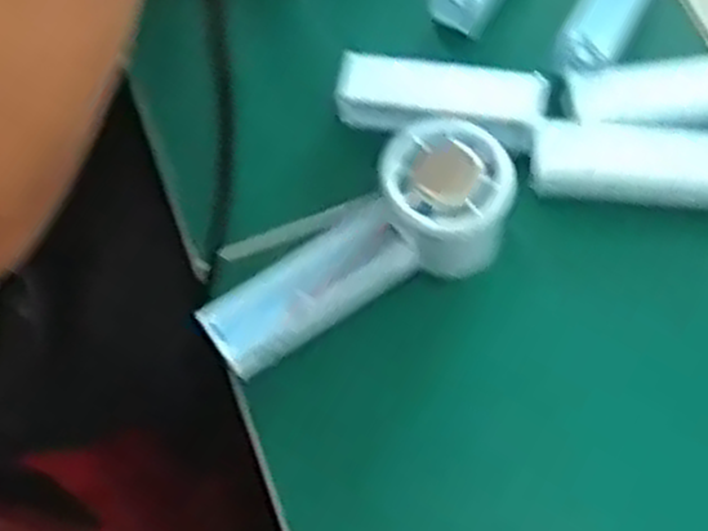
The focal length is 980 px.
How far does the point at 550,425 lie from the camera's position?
0.549 metres

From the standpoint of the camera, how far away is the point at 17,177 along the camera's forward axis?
1.387ft

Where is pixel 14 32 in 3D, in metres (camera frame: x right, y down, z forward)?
(-0.124, -0.087, 0.385)

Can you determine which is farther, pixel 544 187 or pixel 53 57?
pixel 544 187

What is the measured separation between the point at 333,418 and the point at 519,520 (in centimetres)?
11.8

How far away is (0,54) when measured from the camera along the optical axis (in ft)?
1.265

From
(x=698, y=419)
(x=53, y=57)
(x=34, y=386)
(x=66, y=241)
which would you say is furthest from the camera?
(x=34, y=386)

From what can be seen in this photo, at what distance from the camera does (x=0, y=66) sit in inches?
15.24

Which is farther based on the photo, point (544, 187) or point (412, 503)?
point (412, 503)

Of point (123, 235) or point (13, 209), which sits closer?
point (13, 209)

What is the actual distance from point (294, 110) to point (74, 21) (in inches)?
9.86

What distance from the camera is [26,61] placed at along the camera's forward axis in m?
0.393

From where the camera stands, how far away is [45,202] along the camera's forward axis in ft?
1.505

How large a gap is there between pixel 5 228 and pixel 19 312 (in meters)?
0.175

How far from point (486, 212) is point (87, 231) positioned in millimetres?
279

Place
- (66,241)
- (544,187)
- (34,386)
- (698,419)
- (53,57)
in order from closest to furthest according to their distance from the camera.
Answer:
(53,57) → (544,187) → (698,419) → (66,241) → (34,386)

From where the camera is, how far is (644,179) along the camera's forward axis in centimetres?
46.7

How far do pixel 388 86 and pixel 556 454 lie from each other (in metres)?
0.224

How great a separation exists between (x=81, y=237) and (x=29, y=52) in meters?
0.235

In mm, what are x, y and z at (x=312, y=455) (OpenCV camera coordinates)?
(-21, 102, 543)

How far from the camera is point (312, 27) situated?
0.623 meters

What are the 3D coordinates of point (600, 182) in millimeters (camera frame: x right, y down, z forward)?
(121, -41, 471)

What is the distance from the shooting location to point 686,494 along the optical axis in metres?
0.527
